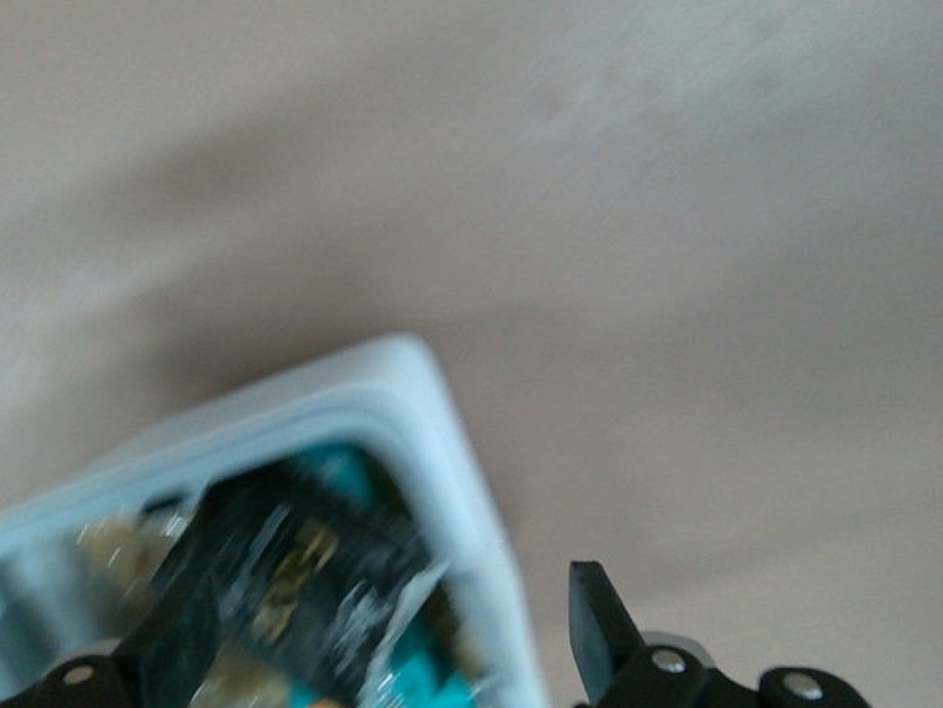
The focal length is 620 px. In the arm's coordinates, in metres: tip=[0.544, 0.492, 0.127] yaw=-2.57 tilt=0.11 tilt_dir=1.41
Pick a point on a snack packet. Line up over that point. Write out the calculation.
Snack packet: at (293, 582)
Where the gripper would land: (396, 566)
Error right in the picture ≈ -0.027 m
Error up in the picture ≈ -0.003 m
Picture right, in the arm's axes = (cos(yaw), sin(yaw)) = (cos(-2.57), sin(-2.57)) = (-0.841, -0.541)
Picture up, in the arm's axes = (-sin(yaw), cos(yaw)) = (0.541, -0.841)
Move = error right * picture right + error up * picture up = -0.027 * (-0.841, -0.541) + (-0.003) * (0.541, -0.841) = (0.021, 0.017) m
Target = tip + move = (0.544, 0.492) + (0.021, 0.017) = (0.565, 0.509) m
Distance to move = sqrt(0.021^2 + 0.017^2) = 0.027 m
Lined up before moving (within 0.02 m)? 0.027 >= 0.02, so no
